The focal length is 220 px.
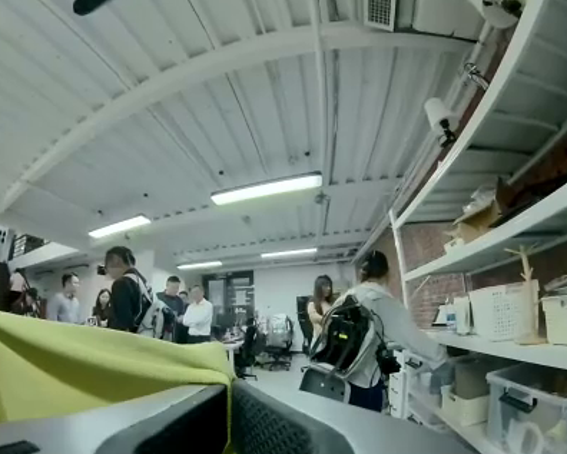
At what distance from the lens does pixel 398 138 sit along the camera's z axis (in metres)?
2.284

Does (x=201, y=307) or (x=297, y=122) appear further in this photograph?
(x=201, y=307)

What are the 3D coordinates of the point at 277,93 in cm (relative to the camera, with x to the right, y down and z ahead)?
(-1.5, -109.2, 172.5)

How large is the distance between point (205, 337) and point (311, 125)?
286.3 cm

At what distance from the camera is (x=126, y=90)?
1.332 m

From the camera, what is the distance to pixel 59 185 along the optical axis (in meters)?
1.913

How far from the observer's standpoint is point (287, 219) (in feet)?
12.996

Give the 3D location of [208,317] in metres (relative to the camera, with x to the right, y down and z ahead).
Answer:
(-1.028, 1.248, 2.703)

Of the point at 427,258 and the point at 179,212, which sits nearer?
the point at 427,258

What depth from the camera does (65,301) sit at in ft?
5.084

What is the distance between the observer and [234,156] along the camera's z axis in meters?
2.335

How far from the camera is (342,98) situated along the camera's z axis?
5.976ft

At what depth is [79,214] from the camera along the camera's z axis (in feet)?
8.330

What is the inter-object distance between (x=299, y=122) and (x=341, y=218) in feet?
7.762

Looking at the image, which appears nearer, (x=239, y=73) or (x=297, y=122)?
(x=239, y=73)

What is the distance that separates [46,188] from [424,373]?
4283mm

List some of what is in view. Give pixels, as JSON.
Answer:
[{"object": "cloth", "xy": [62, 357]}]

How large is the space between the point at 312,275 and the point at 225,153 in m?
3.740
